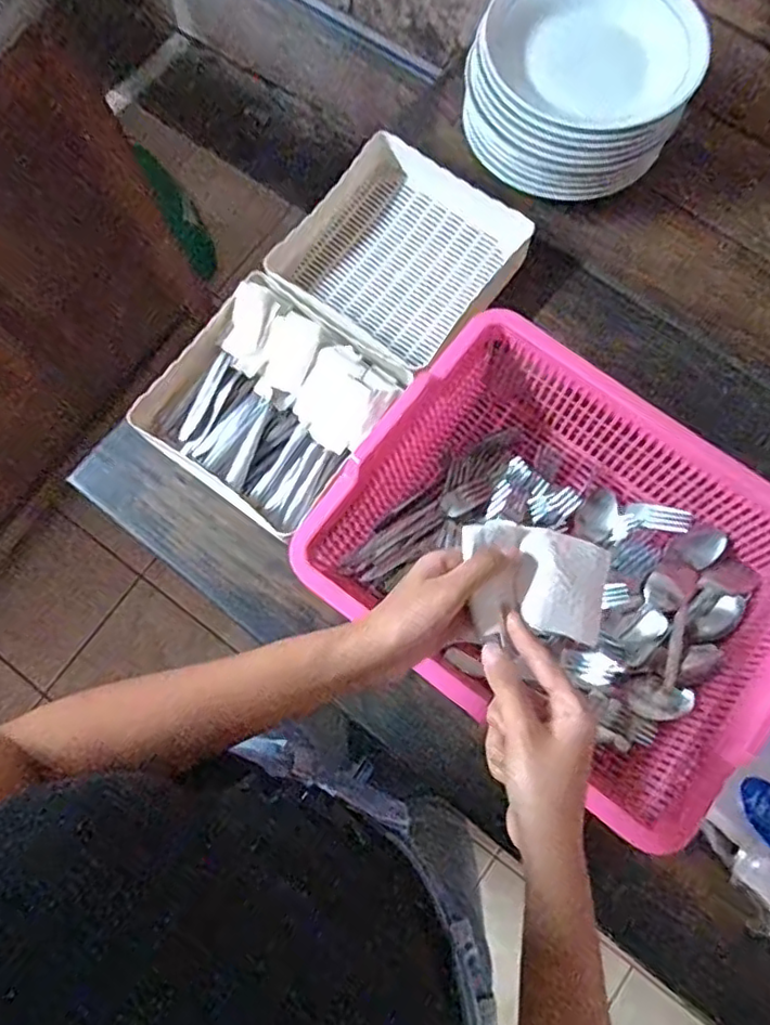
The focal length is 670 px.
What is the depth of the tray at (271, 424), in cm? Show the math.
Opposite edges: (335, 312), (202, 483)
Physical span: about 22.1 cm
Apparent span = sqrt((335 - 202)^2 + (483 - 312)^2) = 217 px
Depth = focal length * physical span / apparent span = 670 * 22.1 / 217 = 68.2 cm
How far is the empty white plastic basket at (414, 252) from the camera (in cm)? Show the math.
Opposite edges: (324, 196), (486, 309)
Physical span: about 21.7 cm
Apparent span = sqrt((486 - 324)^2 + (309 - 196)^2) = 198 px
Depth = focal length * physical span / apparent span = 670 * 21.7 / 198 = 73.4 cm
